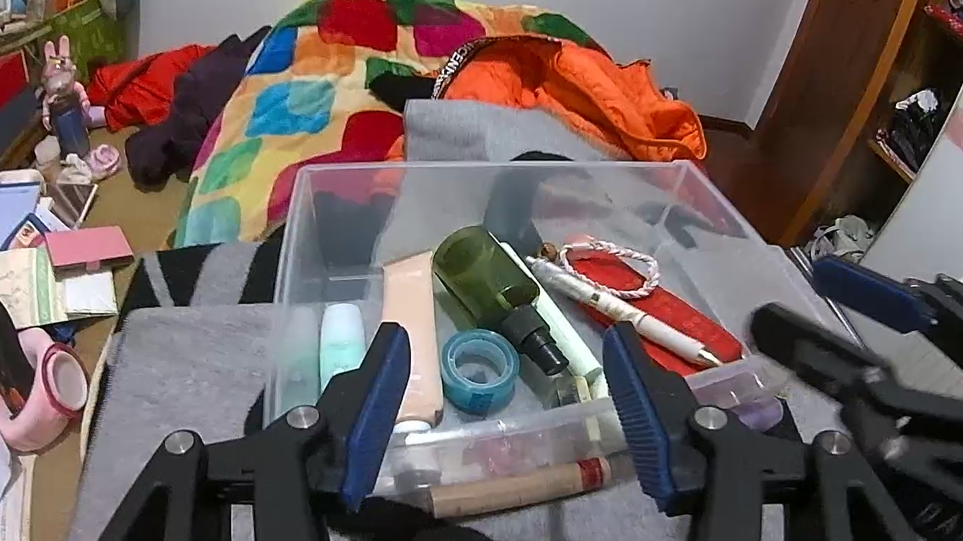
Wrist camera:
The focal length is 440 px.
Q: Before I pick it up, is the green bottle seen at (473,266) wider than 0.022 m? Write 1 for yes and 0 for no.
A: 1
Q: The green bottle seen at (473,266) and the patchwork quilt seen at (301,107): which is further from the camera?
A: patchwork quilt
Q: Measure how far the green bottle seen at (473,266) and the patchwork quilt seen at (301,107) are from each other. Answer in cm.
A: 48.3
